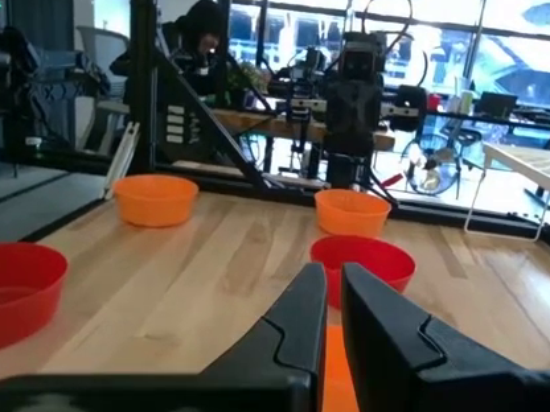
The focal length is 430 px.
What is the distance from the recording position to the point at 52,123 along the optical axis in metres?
0.85

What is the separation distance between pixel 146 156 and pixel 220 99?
1.24 metres

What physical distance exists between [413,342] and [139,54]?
755mm

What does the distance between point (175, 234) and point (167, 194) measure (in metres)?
0.12

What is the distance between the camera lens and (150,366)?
1.132 ft

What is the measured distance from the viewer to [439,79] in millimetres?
3589

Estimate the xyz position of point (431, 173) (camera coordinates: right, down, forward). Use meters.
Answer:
(1.291, -0.266, 3.473)

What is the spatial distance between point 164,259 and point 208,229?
11.3 centimetres

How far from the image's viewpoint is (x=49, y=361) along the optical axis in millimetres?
341

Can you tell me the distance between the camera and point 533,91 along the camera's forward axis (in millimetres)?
3560

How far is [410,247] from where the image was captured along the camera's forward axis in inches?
24.92

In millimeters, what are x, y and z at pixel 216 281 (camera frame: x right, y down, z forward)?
(-65, 85, 484)

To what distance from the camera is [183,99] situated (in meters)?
0.74

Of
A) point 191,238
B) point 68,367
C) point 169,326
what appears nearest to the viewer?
point 68,367

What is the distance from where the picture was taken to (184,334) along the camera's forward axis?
1.272 ft

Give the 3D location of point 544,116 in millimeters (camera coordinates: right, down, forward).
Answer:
(2269, -753, 3486)

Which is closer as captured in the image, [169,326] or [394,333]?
[394,333]

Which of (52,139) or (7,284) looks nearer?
(7,284)

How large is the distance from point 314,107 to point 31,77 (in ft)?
1.71

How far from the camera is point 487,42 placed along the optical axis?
3523 mm

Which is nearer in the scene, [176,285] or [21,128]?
[176,285]

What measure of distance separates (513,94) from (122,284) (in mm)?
3948

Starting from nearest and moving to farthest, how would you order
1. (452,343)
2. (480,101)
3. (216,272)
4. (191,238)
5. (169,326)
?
(452,343), (169,326), (216,272), (191,238), (480,101)
